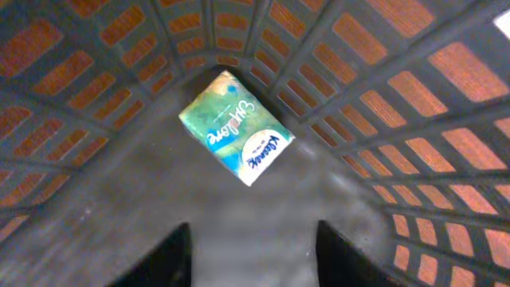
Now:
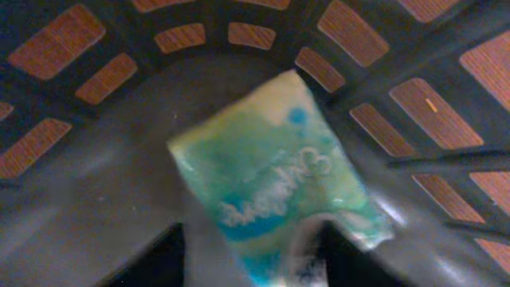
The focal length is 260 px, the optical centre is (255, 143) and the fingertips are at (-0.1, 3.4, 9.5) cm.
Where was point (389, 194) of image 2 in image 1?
[303, 138]
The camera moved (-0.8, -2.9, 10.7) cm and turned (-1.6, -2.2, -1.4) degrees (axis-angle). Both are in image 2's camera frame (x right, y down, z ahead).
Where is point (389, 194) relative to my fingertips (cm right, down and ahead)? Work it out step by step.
Match in image 1: (303, 138)
Lens distortion: small
Without the rotation = (303, 138) rotated by (1.6, 2.2, 1.4) degrees = (314, 132)
Disparity in x = 314 - 389 = -75 px
Pixels from centre = 314 - 255 = 59 px
Depth = (focal length · move right - pixels from centre · move ahead) / disparity = (260 · (-0.8) - 59 · 10.7) / (-75) = (-208 - 631.3) / (-75) = -839.3 / (-75) = 11.2 cm
Right of the camera = (x - centre x) · depth / focal length = (389 - 255) · 11.2 / 260 = 5.8 cm
Down from the camera = (y - centre y) · depth / focal length = (194 - 143) · 11.2 / 260 = 2.2 cm
From the fingertips = (right, down, depth) - fingertips = (5.8, 2.2, 11.2) - (-0.1, 3.4, 9.5) = (5.9, -1.2, 1.7) cm
Would the fingertips close on that exact spot? no
